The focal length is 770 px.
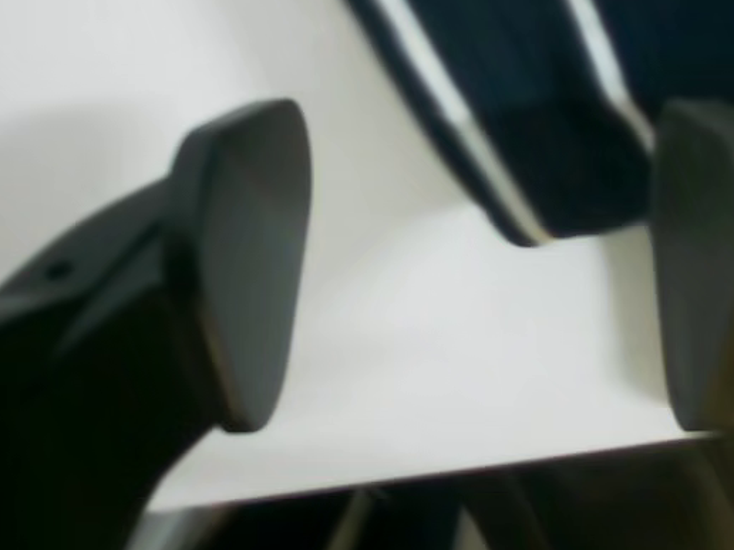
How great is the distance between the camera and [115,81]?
0.19 metres

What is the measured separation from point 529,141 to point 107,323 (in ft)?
0.33

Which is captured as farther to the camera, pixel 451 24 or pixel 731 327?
pixel 451 24

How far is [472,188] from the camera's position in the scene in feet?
0.55

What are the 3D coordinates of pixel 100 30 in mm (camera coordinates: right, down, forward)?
(-60, -56, 185)

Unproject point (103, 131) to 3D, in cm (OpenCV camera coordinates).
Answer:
(-6.4, -3.6, 20.3)

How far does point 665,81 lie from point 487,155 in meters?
0.04

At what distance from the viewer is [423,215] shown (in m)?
0.18

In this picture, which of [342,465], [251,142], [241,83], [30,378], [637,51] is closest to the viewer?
[30,378]

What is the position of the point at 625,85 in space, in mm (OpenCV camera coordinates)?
(49, -36, 140)

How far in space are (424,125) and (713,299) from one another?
91mm

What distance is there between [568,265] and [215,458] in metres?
0.14

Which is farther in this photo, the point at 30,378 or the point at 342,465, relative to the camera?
the point at 342,465

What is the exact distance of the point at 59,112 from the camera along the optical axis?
205 millimetres

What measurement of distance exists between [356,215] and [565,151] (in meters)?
0.06

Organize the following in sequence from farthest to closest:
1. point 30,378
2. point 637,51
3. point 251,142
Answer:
point 637,51 > point 251,142 > point 30,378

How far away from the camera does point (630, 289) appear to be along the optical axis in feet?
0.55

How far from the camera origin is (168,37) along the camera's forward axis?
178 mm

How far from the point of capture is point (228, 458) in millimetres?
262

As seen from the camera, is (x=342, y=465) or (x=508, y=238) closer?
(x=508, y=238)

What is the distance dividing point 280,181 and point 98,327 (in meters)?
0.04

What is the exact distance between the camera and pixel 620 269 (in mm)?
167

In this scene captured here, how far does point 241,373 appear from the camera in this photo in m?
0.10
